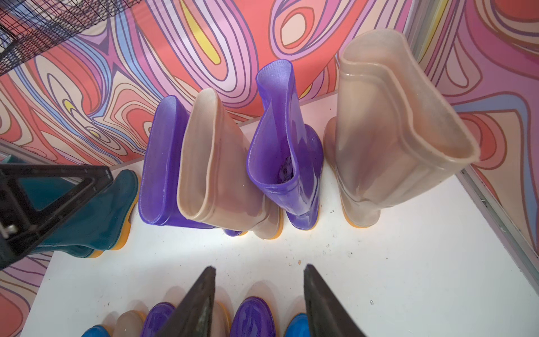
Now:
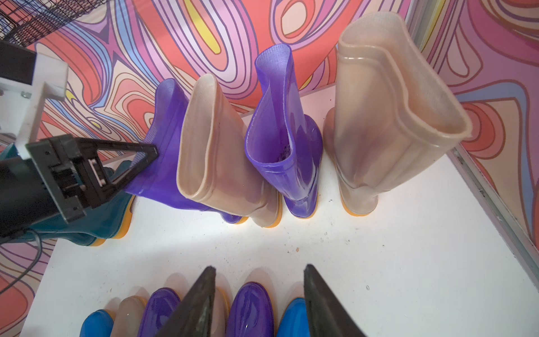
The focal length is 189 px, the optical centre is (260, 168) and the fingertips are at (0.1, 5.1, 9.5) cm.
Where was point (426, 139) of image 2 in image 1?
[432, 161]
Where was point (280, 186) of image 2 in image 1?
[282, 204]
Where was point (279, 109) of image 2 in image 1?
[280, 124]
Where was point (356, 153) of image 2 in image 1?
[359, 167]
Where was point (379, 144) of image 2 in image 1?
[382, 161]
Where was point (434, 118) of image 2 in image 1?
[439, 139]
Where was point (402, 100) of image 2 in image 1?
[406, 120]
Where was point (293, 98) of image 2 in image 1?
[294, 109]
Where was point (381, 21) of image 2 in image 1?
[382, 38]
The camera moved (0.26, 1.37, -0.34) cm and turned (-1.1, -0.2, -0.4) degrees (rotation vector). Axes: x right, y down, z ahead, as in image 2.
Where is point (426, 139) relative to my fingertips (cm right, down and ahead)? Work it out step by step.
Same point in image 1: (432, 161)
Lens distortion: small, but non-square pixels can throw off triangulation
Depth: about 14.0 cm
Right of the camera: about 12.4 cm
Down from the camera: about -2.0 cm
From the fingertips = (right, down, depth) - fingertips = (12.4, -2.0, 14.0) - (0.1, 5.1, 9.5) = (12.3, -7.1, 4.5) cm
Between the fingers? no
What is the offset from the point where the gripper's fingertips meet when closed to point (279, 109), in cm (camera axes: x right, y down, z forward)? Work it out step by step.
Same point in image 1: (280, 124)
Lens distortion: small
With the camera's turn undone = (280, 124) rotated by (1.1, 0.2, 0.4) degrees = (281, 120)
Disparity in y = 120 - 109 = 11 px
Pixels from centre = 120 - 168 = -48 px
Depth = (focal length * move down - pixels from centre * move ahead) / disparity = (189 * 1.37 - (-48) * (-0.34)) / 11 = (258.93 - 16.32) / 11 = 242.61 / 11 = 22.1 cm
Right of the camera: about 2.2 cm
Down from the camera: about -6.5 cm
From the fingertips = (right, down, depth) - fingertips = (2.2, -6.5, 22.1) - (0.1, 5.1, 9.5) = (2.1, -11.6, 12.6) cm
Between the fingers? no
